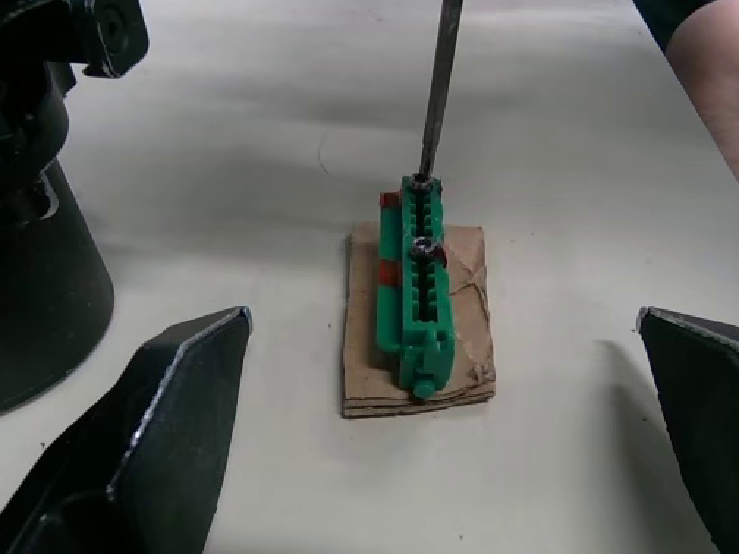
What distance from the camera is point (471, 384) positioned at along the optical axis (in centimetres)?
9.9

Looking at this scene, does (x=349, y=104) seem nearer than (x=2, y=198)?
No

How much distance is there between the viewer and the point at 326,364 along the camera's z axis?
107 mm

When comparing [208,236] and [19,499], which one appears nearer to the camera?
[19,499]

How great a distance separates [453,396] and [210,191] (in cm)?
8.5

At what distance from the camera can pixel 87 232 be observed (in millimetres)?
108

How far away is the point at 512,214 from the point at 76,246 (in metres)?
0.094

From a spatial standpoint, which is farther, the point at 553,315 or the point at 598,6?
the point at 598,6

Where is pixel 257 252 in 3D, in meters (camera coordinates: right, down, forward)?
(-0.025, -0.006, 0.130)

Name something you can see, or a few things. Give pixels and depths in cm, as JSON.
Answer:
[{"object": "green holder", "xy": [417, 285], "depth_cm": 10.3}]

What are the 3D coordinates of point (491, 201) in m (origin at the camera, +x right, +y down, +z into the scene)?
(0.031, -0.019, 0.142)

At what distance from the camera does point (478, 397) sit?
0.099 meters

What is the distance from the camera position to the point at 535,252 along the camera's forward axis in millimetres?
129

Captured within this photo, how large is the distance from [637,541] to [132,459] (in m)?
0.072

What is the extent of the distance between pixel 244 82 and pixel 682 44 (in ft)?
1.634

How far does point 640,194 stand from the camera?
145 mm

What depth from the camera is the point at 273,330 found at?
0.113m

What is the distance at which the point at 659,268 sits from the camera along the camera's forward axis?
12.4 centimetres
